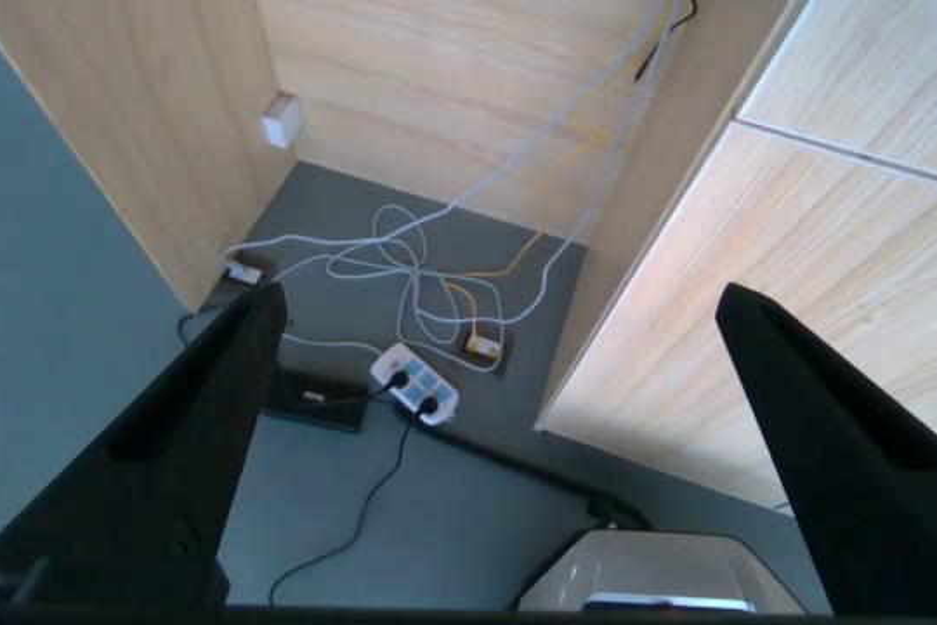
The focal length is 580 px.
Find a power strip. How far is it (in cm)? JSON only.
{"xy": [417, 386], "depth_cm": 109.2}
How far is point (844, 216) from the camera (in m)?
0.484
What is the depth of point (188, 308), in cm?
110.3
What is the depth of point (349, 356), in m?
1.117
